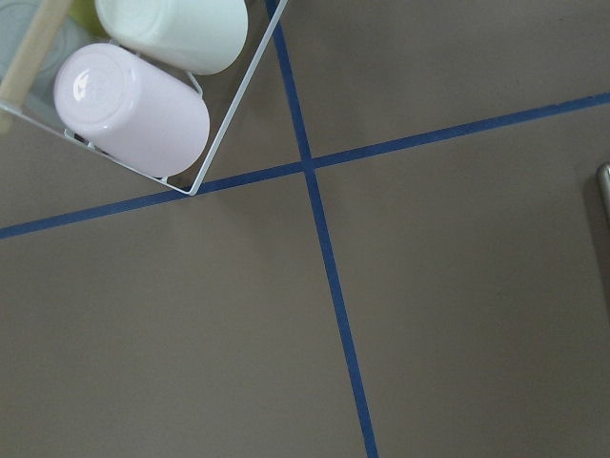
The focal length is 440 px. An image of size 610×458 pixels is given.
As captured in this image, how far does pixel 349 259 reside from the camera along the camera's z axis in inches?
16.02

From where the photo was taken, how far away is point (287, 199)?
41.2cm

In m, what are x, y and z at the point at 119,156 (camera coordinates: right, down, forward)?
(-0.121, -0.049, 0.289)

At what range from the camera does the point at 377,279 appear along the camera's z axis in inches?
15.93

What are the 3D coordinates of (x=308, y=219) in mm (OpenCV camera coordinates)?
(3, -11, 410)

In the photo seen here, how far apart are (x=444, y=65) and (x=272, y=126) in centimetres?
16.9

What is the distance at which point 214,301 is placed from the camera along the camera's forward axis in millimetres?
411

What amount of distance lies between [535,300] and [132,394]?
14.83 inches

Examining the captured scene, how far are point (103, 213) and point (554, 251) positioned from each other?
16.41 inches

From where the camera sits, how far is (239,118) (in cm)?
41.8

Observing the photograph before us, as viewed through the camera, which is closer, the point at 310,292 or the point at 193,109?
the point at 193,109

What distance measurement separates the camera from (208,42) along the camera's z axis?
302 mm

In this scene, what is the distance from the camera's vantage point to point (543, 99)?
0.404m

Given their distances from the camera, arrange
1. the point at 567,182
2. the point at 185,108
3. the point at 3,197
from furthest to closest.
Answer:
the point at 3,197
the point at 567,182
the point at 185,108

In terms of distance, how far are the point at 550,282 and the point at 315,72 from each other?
0.942ft

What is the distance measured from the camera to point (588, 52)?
0.404 meters

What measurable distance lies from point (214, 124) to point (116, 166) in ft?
0.335

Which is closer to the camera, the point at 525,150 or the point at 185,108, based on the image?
the point at 185,108

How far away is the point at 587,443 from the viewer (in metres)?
0.389

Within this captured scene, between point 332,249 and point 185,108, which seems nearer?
point 185,108

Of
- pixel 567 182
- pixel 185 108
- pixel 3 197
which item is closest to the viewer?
pixel 185 108

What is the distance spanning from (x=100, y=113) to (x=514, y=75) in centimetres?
35.2

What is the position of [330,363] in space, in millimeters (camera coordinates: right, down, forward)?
(22, 119, 403)
